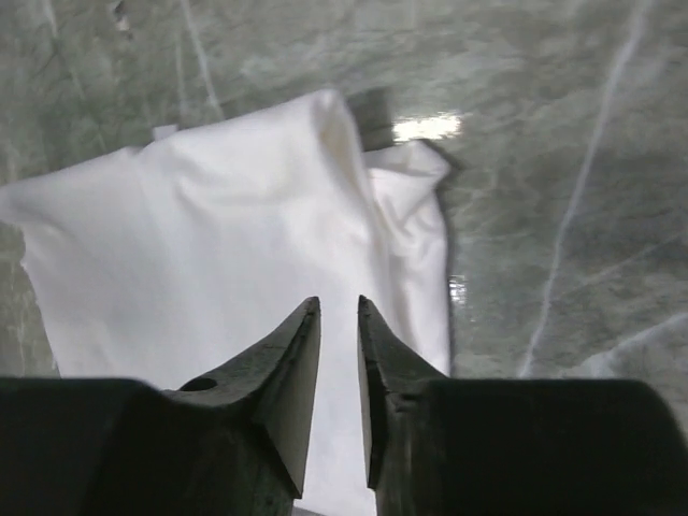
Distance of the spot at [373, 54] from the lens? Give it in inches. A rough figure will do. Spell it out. Seven inches
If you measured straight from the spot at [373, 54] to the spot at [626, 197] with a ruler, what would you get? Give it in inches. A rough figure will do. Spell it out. Five inches
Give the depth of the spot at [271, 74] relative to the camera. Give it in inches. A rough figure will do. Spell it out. Eight inches
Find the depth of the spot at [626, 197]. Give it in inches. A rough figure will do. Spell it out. Six inches
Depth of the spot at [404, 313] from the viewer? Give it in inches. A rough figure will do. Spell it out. Eight inches
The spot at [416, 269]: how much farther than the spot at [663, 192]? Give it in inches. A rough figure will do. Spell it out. Two inches
